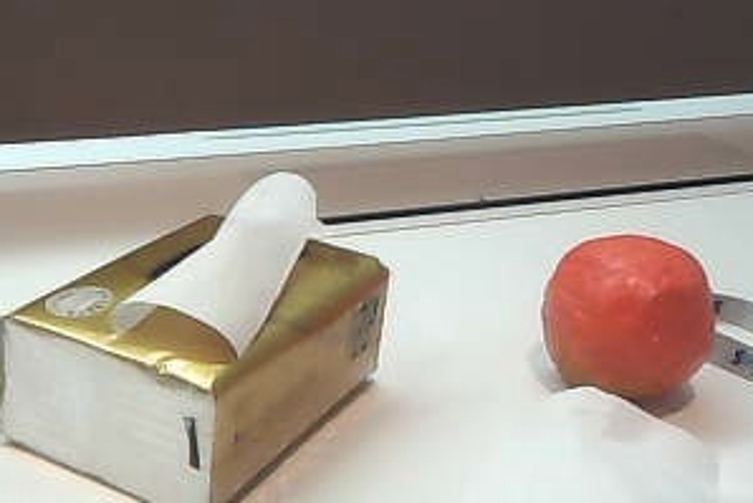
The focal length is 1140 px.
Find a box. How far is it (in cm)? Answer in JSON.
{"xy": [152, 410], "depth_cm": 39.4}
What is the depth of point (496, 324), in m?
0.569
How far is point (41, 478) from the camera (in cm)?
42.5
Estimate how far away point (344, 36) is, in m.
0.769
